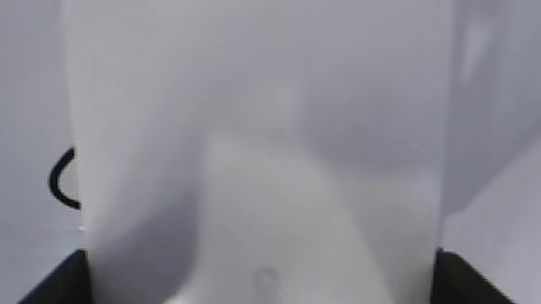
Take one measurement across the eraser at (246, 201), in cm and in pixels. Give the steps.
Physical size ≈ 6.2 cm
Edge pixels: (82, 201), (439, 201)
Size in the image = 439 - 82 = 357 px
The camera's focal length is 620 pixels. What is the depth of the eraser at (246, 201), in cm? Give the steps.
Distance from the camera = focal length × physical size / size in the image = 620 × 6.2 / 357 = 10.8 cm
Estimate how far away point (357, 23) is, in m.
0.101
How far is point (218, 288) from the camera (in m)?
0.112
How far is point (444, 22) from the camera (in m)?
0.101
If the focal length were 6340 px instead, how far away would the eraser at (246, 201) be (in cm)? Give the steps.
Distance from the camera = focal length × physical size / size in the image = 6340 × 6.2 / 357 = 110.1 cm
